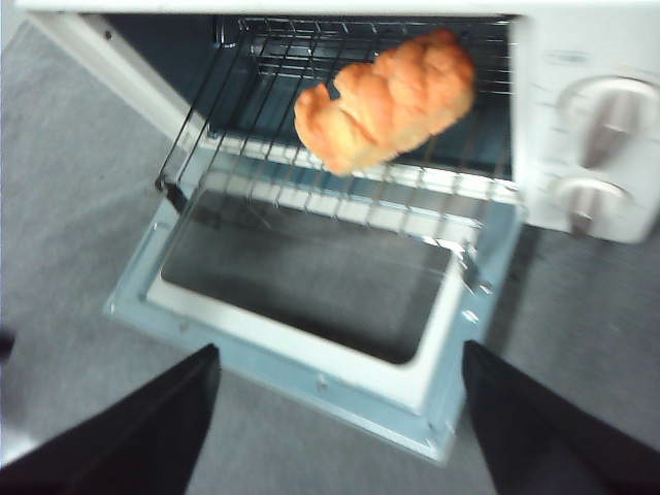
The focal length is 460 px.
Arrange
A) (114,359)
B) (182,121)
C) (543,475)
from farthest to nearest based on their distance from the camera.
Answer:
(114,359)
(182,121)
(543,475)

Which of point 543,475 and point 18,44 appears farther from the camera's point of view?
point 18,44

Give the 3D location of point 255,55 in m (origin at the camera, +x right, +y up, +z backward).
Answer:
(-0.076, 0.176, -0.429)

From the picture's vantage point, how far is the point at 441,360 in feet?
0.914

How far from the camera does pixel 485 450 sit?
0.345 ft

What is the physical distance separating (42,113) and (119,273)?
0.293 metres

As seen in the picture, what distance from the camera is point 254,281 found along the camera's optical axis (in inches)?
15.42

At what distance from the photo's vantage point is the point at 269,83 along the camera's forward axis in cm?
42.7

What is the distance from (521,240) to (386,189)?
4.02 inches

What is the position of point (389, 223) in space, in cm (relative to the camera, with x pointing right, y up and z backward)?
(3.7, 1.6, -33.3)

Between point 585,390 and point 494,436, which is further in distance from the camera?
point 585,390

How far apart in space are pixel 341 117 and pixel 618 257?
0.199 meters

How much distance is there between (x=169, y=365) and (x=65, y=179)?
0.904ft

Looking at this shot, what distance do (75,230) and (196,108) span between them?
210 millimetres

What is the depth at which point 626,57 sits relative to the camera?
15.6 centimetres

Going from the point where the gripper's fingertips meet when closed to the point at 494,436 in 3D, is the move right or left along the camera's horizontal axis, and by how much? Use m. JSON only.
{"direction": "right", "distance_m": 0.032}

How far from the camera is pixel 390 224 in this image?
33.3cm

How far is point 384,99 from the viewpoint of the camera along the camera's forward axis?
26.0 centimetres

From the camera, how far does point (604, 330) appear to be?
0.950 ft

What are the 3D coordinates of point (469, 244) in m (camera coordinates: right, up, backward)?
(0.085, 0.001, -0.300)

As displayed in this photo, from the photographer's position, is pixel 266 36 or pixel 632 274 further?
pixel 266 36

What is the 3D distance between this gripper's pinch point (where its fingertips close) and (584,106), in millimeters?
140

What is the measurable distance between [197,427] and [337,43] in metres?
0.367

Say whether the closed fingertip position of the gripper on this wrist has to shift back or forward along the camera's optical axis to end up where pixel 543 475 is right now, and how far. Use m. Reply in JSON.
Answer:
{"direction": "back", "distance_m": 0.042}

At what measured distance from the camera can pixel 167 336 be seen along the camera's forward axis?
350 millimetres

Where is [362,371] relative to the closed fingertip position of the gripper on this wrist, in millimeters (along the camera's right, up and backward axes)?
(14, -50, -170)

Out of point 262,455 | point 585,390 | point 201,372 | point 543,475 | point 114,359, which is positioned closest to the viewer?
point 543,475
